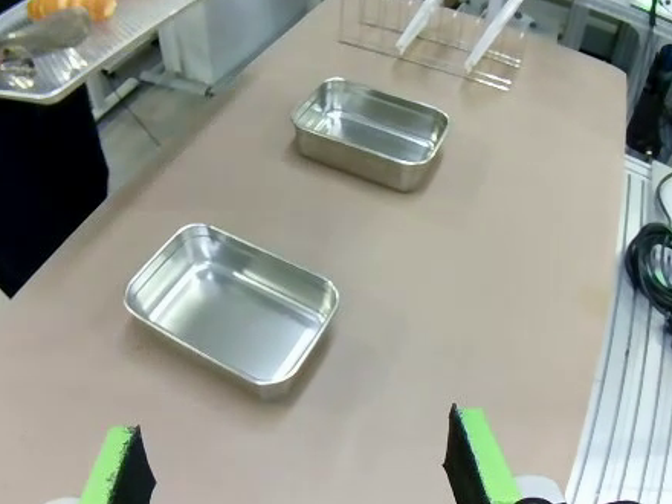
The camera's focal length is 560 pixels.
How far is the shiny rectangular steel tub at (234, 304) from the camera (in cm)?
55.4
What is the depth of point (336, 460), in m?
0.46
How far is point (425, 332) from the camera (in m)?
0.54
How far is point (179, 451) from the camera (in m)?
0.47
